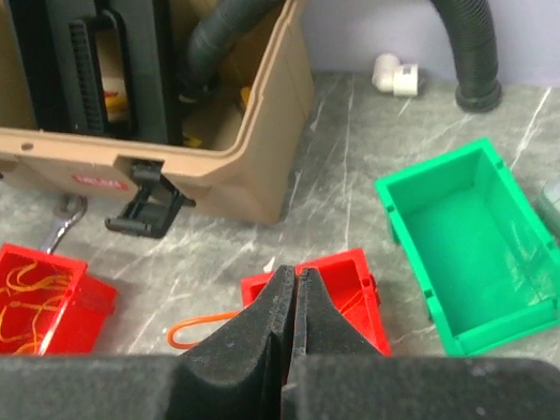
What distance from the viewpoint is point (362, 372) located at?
3.2cm

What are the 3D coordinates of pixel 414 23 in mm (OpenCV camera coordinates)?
(156, -215, 525)

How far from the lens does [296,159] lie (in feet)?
1.912

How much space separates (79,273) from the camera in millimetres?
499

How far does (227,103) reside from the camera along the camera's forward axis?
629 mm

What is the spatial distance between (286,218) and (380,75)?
0.212m

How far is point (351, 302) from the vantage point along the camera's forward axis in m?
0.484

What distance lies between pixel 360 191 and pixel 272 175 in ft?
0.364

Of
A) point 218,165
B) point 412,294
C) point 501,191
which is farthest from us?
point 412,294

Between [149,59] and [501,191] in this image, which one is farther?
[149,59]

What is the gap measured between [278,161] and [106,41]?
0.910 feet

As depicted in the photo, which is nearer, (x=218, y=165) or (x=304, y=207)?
(x=218, y=165)

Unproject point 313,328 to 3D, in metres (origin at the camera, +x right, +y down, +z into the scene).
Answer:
(0.007, 0.023, 0.091)

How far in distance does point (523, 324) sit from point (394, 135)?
0.265 meters

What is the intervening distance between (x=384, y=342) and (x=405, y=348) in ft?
0.258

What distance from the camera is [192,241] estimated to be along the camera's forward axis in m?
0.572

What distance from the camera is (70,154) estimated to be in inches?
17.41

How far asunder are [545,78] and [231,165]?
40.4 centimetres

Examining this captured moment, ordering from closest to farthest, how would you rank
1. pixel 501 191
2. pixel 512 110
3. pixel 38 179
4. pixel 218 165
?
pixel 218 165, pixel 501 191, pixel 512 110, pixel 38 179

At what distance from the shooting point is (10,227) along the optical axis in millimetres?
660

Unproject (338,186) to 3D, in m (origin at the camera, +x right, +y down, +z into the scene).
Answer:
(0.071, -0.027, 0.550)

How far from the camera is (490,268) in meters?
0.457
